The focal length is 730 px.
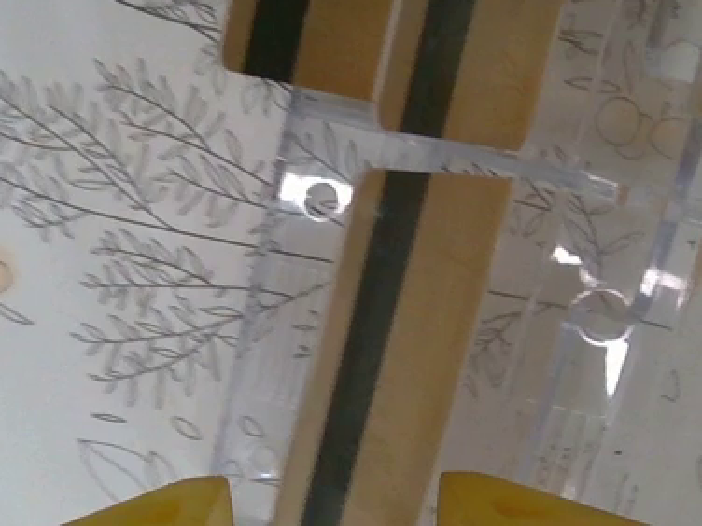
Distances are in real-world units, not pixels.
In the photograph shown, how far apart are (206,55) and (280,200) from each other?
34mm

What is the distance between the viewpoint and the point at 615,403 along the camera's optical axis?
15.7cm

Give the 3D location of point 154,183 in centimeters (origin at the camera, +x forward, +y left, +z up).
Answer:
(15.8, 4.3, 1.7)

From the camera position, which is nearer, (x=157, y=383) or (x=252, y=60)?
(x=252, y=60)

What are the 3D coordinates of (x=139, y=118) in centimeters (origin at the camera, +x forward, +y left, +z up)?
(15.5, 4.6, 3.1)

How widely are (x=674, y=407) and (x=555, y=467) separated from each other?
2.8 cm

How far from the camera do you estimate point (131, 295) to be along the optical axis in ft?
0.537

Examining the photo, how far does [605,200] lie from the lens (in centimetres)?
14.9

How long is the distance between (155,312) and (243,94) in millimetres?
53

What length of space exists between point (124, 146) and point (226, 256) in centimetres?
3.3

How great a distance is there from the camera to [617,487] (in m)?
0.161

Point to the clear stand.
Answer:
[658,232]

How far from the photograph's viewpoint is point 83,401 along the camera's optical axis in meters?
0.171

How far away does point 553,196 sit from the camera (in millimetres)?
150

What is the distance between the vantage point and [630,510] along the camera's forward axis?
162 millimetres

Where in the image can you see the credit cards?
[430, 325]

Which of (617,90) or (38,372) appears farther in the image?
(38,372)

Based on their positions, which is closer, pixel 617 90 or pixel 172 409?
pixel 617 90

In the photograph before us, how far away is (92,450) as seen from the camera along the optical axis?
17.3cm
